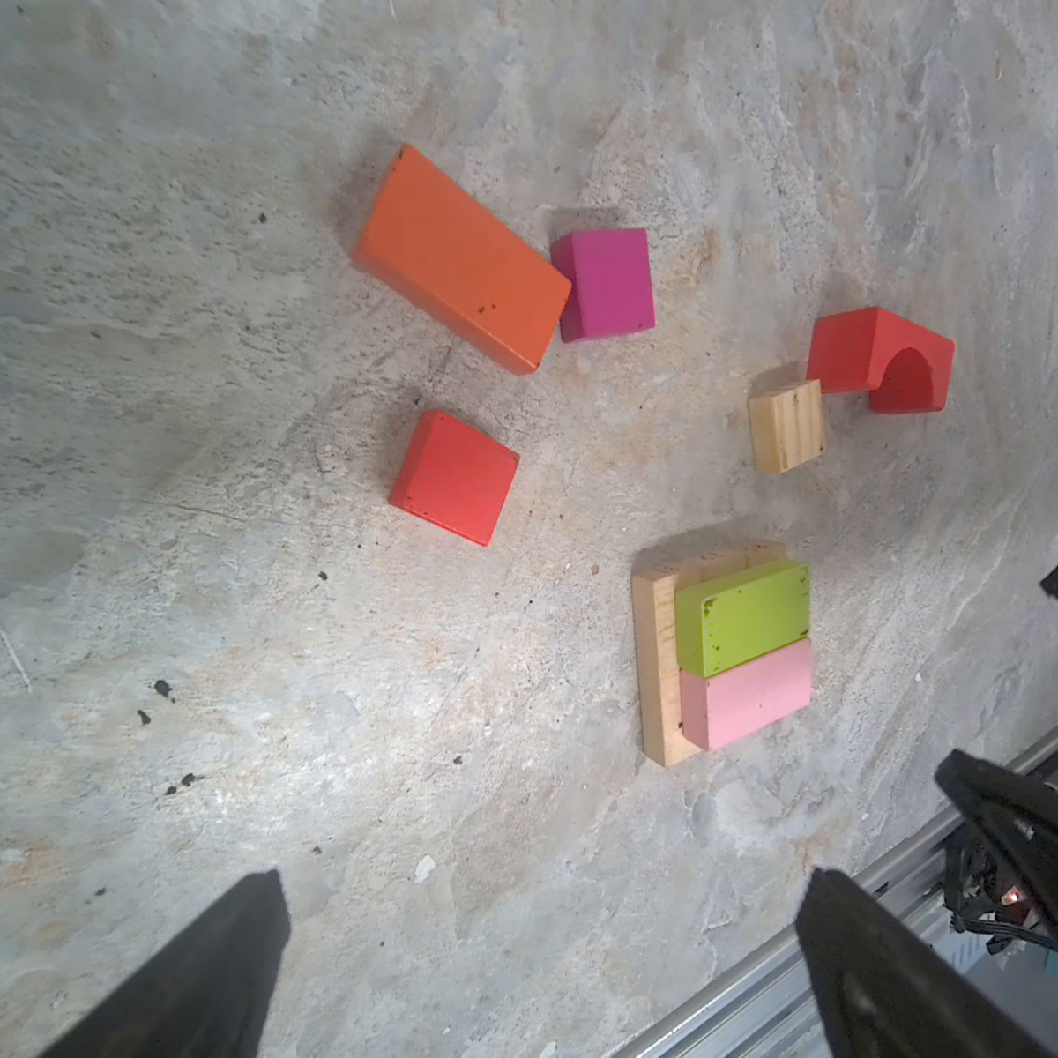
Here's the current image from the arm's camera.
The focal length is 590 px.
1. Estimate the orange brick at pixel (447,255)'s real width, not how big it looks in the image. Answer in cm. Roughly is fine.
3
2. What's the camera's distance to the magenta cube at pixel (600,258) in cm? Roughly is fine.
19
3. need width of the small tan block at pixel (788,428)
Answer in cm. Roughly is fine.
3
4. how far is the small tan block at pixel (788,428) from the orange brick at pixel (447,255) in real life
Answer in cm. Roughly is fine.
16
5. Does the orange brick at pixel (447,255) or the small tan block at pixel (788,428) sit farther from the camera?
small tan block
